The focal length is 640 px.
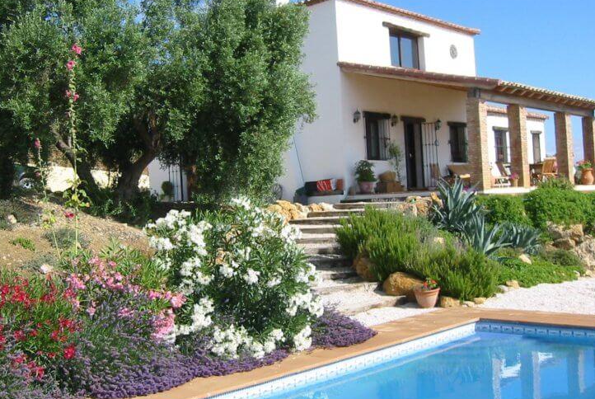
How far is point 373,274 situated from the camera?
1087cm

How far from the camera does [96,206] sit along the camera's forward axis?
1140 cm

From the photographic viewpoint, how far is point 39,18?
30.8 ft

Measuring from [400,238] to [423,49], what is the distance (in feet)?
34.7

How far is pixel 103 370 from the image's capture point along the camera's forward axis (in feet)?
17.8

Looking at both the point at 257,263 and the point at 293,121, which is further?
the point at 293,121

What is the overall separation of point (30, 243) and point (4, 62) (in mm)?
2636

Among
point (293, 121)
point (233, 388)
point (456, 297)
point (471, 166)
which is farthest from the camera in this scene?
point (471, 166)

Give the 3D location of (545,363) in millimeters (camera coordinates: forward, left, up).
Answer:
(7242, -2780, -1841)

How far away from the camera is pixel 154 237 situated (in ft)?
22.1

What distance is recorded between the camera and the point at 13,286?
5.34 metres

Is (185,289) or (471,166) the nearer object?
(185,289)

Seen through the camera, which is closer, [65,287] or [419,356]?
[65,287]

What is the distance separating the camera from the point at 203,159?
11878 millimetres

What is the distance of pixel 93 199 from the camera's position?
11615 millimetres

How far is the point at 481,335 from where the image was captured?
8.43 m

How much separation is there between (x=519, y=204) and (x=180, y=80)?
25.9 feet

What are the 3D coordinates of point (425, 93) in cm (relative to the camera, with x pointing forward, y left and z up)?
(1945, -384, 317)

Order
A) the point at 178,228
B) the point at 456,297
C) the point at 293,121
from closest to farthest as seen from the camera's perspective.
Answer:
the point at 178,228
the point at 456,297
the point at 293,121

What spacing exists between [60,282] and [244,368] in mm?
1921

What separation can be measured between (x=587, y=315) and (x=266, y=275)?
182 inches

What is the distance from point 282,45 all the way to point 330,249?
3.94 m

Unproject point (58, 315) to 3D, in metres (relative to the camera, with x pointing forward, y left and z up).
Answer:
(5.33, 1.99, -0.97)
